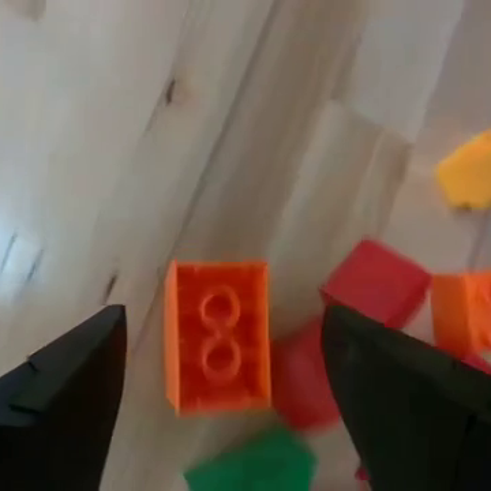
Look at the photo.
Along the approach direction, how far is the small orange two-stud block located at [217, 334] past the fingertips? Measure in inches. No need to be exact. 1
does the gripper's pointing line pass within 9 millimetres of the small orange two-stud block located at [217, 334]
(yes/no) no
